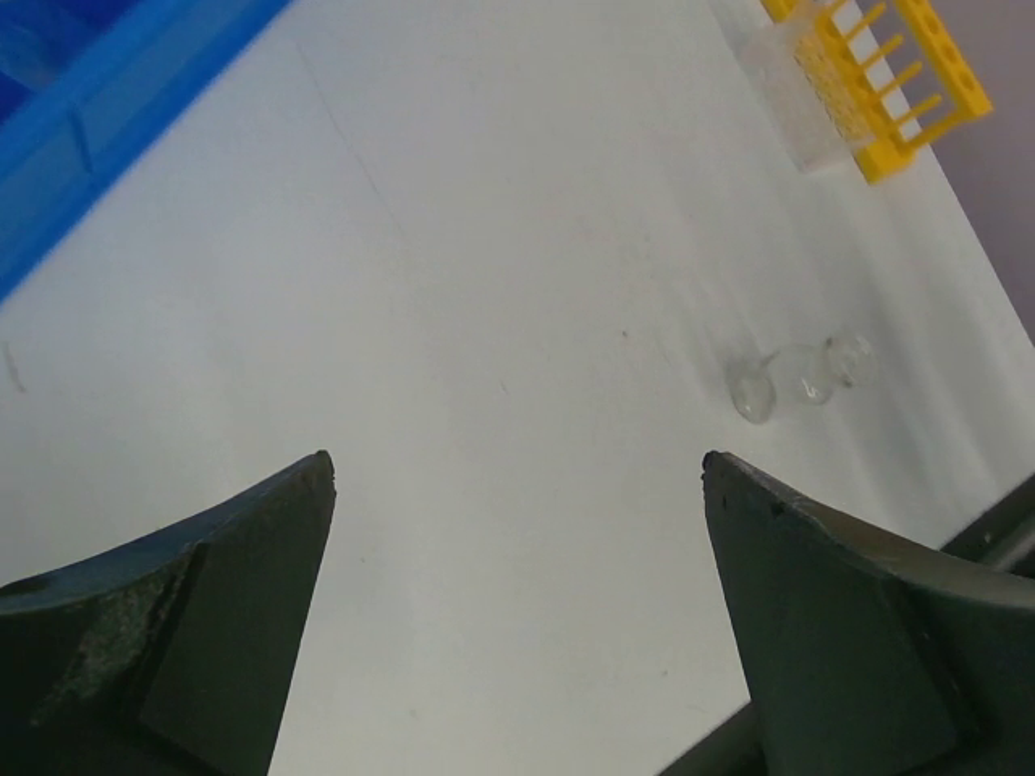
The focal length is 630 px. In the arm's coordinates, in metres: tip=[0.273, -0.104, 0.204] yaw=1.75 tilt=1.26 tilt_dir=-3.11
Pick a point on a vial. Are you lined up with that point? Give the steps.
Vial: pixel (801, 377)
Spot straight below the gripper: (359, 548)
Gap right in the picture ≈ 0.271 m
Gap up in the picture ≈ 0.118 m
Picture right, in the arm's axes = (cos(yaw), sin(yaw)) = (cos(1.75), sin(1.75)) = (-0.178, 0.984)
Picture up, in the arm's axes = (-sin(yaw), cos(yaw)) = (-0.984, -0.178)
Move = gap right * picture right + gap up * picture up = 0.271 * (-0.178, 0.984) + 0.118 * (-0.984, -0.178) = (-0.164, 0.246) m
Target = tip + move = (0.273, -0.104) + (-0.164, 0.246) = (0.109, 0.142) m
Length of the move = sqrt((-0.164)^2 + 0.246^2) = 0.296 m
Lined up (within 0.02 m)? 0.296 >= 0.02, so no
